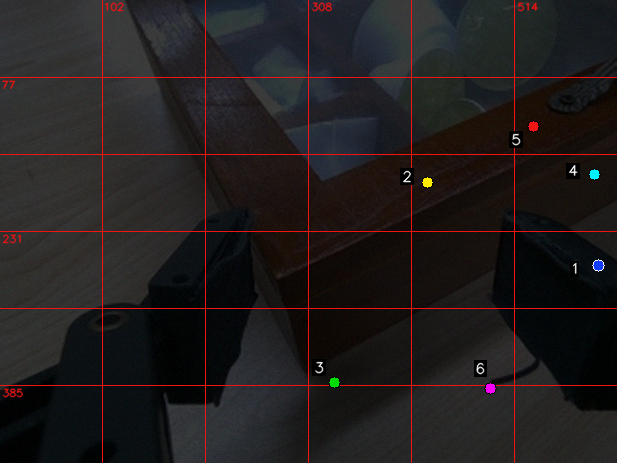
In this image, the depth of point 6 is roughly 139 mm.
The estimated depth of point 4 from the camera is 144 mm.
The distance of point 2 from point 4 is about 88 mm.
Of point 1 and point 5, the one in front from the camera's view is point 1.
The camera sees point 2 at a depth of 99 mm.
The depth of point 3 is 144 mm.
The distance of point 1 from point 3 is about 98 mm.
